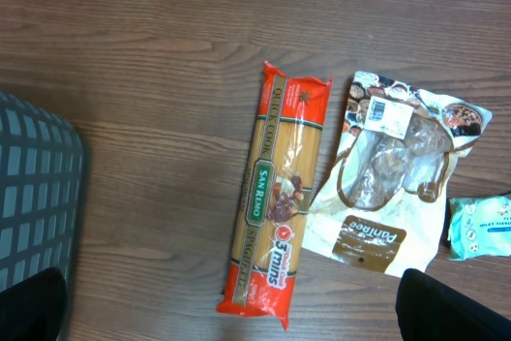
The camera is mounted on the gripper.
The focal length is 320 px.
- Tool tip moves 50 cm along its heading. Still short of the small teal packet afterwards?
Options: Yes | No
- No
- Which one's closer to my fingers, the red-and-orange spaghetti pack or the grey basket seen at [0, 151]?
Options: the grey basket | the red-and-orange spaghetti pack
- the grey basket
- Give the horizontal offset in the image from the fingertips to the small teal packet.
Options: 30.3 cm to the left | 30.3 cm to the right
- 30.3 cm to the right
